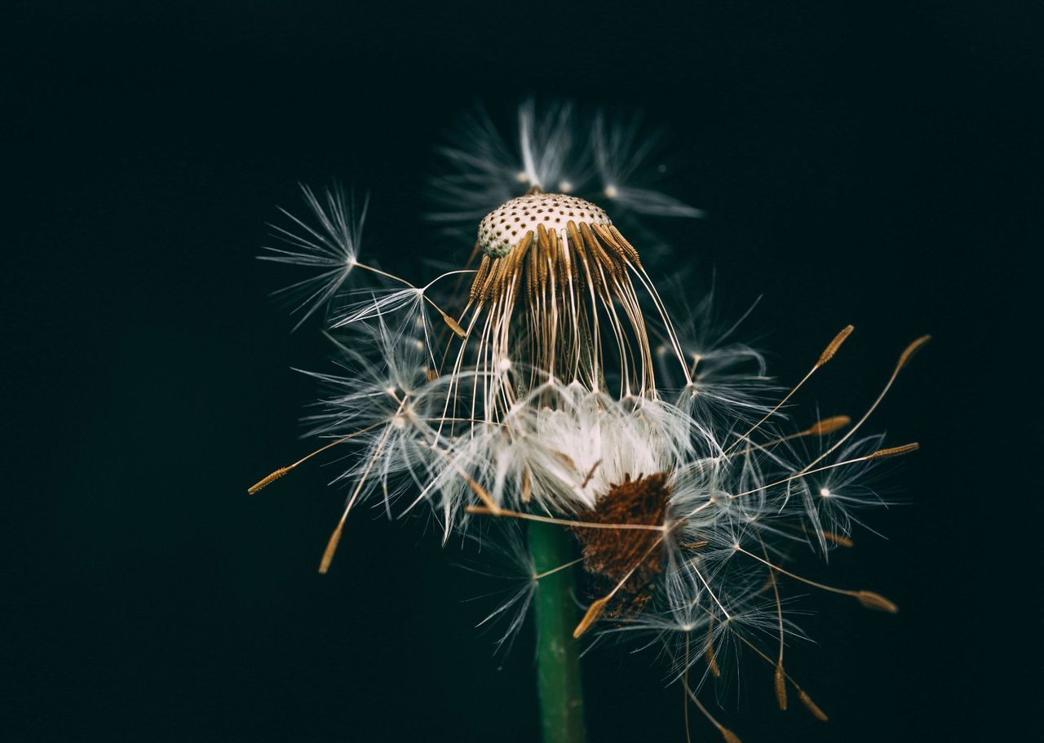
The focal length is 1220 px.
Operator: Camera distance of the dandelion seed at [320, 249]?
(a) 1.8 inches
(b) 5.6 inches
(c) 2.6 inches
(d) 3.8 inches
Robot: (d)
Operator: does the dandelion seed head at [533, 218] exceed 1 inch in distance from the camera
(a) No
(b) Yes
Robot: (b)
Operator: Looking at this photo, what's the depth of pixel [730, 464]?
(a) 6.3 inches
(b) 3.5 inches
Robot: (b)
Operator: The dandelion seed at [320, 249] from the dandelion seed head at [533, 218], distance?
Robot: 0.7 inches.
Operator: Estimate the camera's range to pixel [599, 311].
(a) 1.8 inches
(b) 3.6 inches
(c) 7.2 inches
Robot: (b)
